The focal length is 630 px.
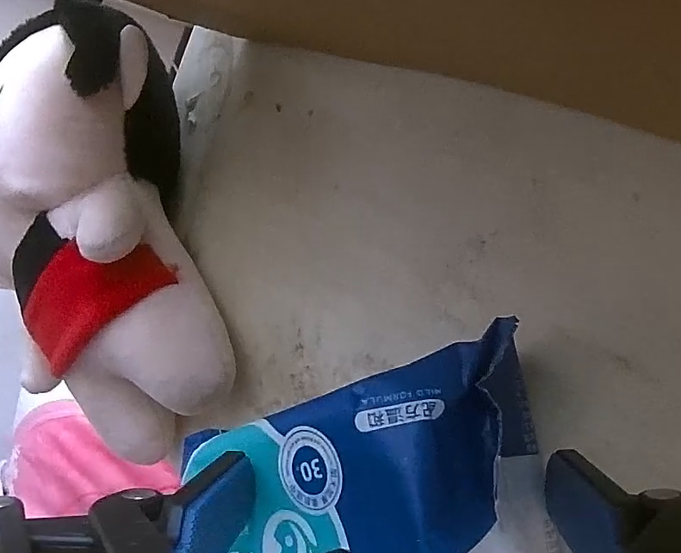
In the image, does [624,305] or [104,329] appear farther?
[104,329]

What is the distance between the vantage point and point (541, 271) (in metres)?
0.16

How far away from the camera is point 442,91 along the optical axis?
0.620ft

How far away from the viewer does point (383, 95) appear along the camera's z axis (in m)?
0.21

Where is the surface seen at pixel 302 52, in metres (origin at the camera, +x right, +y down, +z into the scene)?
(-0.016, -0.088, 0.245)

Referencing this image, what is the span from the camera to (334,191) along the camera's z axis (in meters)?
0.22

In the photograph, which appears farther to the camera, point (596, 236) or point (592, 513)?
point (596, 236)

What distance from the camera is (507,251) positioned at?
0.551 feet

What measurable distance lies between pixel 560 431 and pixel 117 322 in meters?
0.17

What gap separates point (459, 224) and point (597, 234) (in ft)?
0.14

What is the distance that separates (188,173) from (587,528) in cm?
25.3

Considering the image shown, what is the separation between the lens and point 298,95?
0.797ft

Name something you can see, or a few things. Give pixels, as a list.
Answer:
- pack (373, 479)

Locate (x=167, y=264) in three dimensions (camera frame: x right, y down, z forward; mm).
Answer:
(-71, -5, 262)

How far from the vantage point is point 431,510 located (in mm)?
112

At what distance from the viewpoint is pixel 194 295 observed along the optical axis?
0.852 feet

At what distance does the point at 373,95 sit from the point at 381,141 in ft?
0.06
